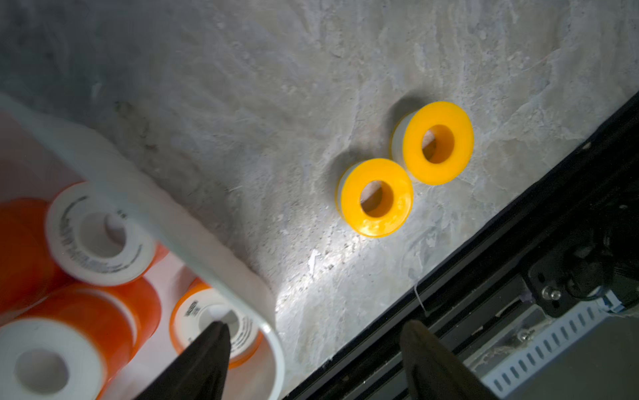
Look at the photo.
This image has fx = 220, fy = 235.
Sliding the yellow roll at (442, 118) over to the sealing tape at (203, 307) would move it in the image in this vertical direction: down.
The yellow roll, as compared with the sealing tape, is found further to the right in the image.
